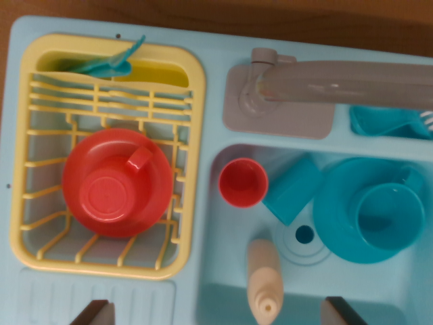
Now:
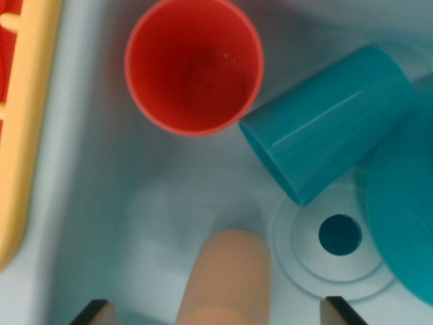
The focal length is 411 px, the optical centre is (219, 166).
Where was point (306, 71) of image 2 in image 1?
[281, 166]
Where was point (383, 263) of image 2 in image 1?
[324, 245]
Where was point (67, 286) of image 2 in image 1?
[200, 269]
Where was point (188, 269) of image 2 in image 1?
[238, 259]
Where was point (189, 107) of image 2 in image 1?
[232, 187]
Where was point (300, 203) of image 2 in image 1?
[286, 225]
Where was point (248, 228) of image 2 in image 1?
[263, 237]
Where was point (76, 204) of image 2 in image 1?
[203, 237]
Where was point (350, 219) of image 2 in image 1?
[308, 226]
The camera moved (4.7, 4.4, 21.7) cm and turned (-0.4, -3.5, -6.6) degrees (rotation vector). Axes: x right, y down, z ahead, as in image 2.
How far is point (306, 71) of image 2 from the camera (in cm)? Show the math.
Match in image 1: (281, 166)
Lens distortion: small
With the camera's turn undone = (281, 166) rotated by (0.4, 3.5, 6.6) degrees = (307, 172)
Disparity in y = 172 - 71 = 101 px
Pixels from centre = 172 - 166 = 6 px
Depth = (focal length · move down - pixels from centre · move ahead) / disparity = (411 · 4.4 - 6 · 21.7) / 101 = (1808.4 - 130.2) / 101 = 1678.2 / 101 = 16.6 cm
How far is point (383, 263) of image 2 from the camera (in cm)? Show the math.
Match in image 1: (324, 245)
Lens distortion: small
With the camera's turn undone = (324, 245) rotated by (0.4, 3.5, 6.6) degrees = (341, 257)
Disparity in x = 341 - 383 = -42 px
Pixels from centre = 341 - 219 = 122 px
Depth = (focal length · move right - pixels from centre · move ahead) / disparity = (411 · 4.7 - 122 · 21.7) / (-42) = (1931.7 - 2647.4) / (-42) = -715.7 / (-42) = 17.0 cm
